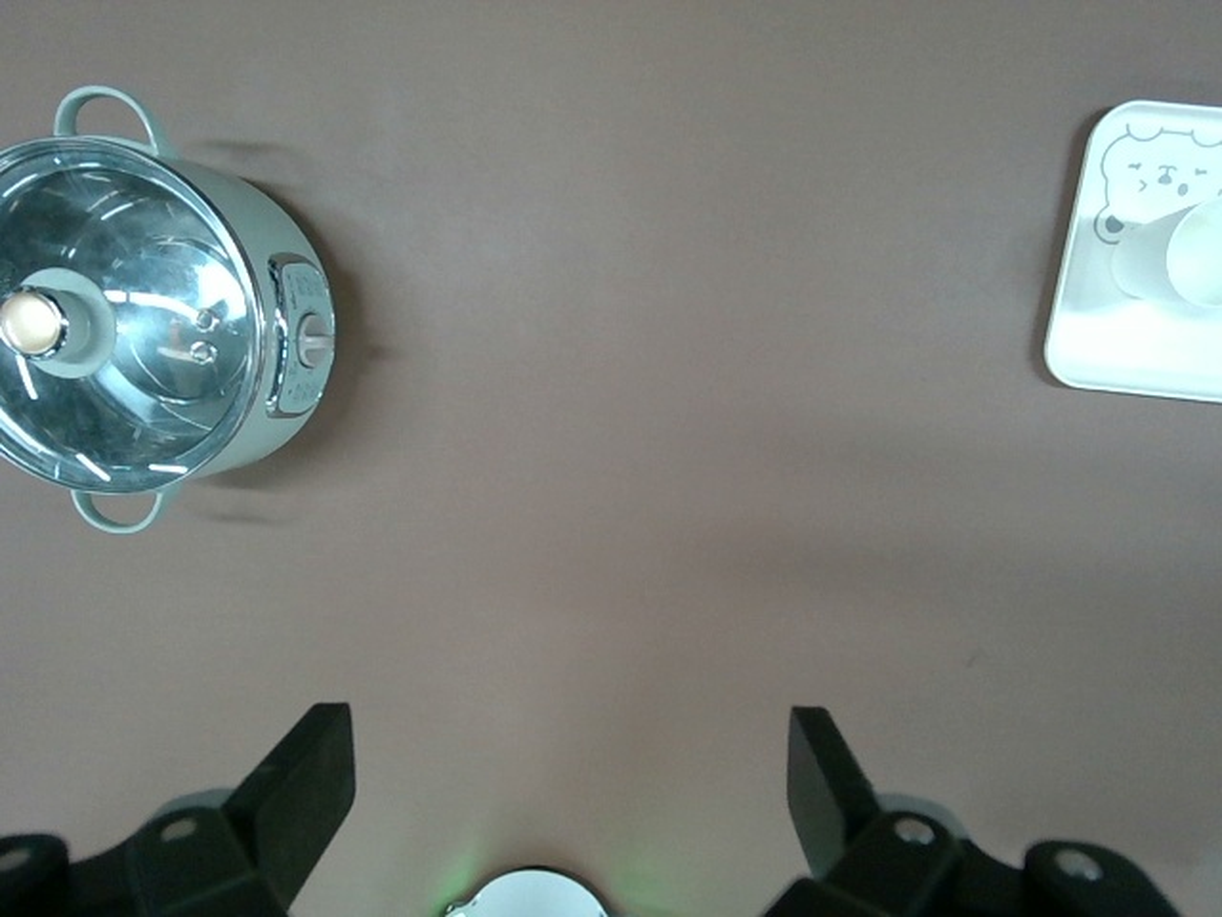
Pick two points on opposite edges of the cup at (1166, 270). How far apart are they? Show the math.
True span ≈ 6.3 cm
Opposite edges: (1166, 216), (1166, 302)
Span in the image = 302 - 216 = 86 px
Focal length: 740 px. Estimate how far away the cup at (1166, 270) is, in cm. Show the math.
Distance from the camera = focal length * true span / span in the image = 740 * 6.3 / 86 = 54.2 cm
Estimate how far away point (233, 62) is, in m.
0.594
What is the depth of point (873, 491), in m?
0.639
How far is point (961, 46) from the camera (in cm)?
57.1
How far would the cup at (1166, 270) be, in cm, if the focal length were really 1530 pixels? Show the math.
Distance from the camera = focal length * true span / span in the image = 1530 * 6.3 / 86 = 112.1 cm
